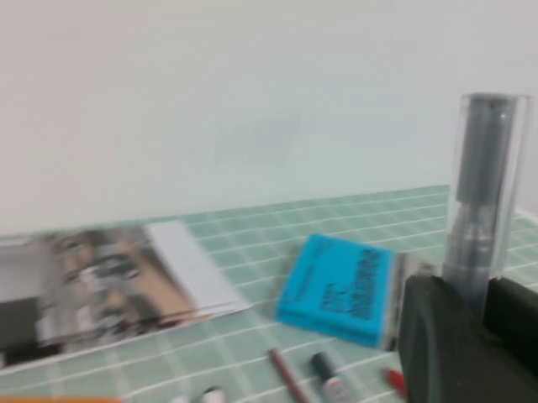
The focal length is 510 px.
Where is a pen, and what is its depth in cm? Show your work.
Position in the image: (484, 180)
Endpoints: (470, 302), (497, 94)
Apparent span = √((497 − 470)² + (302 − 94)²) = 210 px
Physical span ≈ 4.2 cm
Depth = focal length × physical span ÷ apparent span = 510 × 4.2 ÷ 210 = 10.2 cm
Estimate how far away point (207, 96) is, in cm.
65.8
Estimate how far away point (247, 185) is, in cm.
75.9
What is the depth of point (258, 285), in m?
0.581
